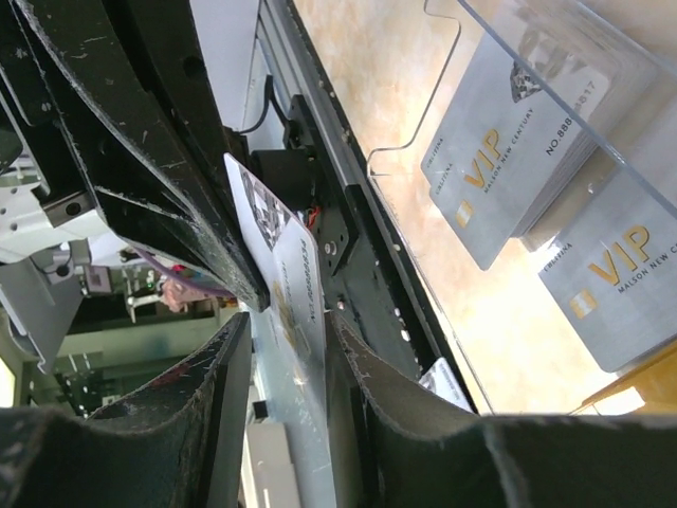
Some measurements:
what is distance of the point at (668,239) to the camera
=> 0.161m
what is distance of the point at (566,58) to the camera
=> 0.156m
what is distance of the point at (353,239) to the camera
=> 0.400m
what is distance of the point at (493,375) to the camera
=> 0.260m
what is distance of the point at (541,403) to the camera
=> 0.229m
